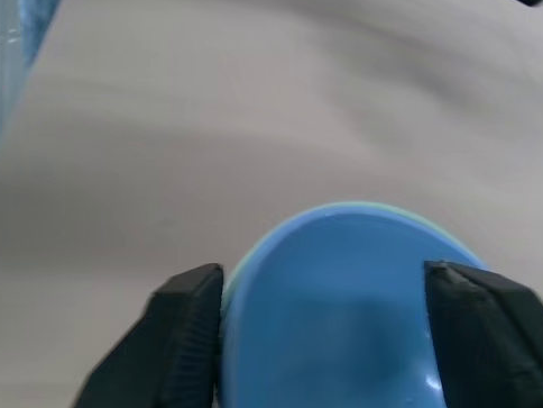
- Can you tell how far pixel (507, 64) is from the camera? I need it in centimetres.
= 41.0
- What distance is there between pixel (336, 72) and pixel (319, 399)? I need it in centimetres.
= 24.5
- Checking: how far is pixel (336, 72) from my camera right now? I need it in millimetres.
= 314
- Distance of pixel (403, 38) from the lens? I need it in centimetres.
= 36.7
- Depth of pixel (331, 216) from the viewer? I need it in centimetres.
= 12.3
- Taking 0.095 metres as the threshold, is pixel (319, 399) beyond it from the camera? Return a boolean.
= true
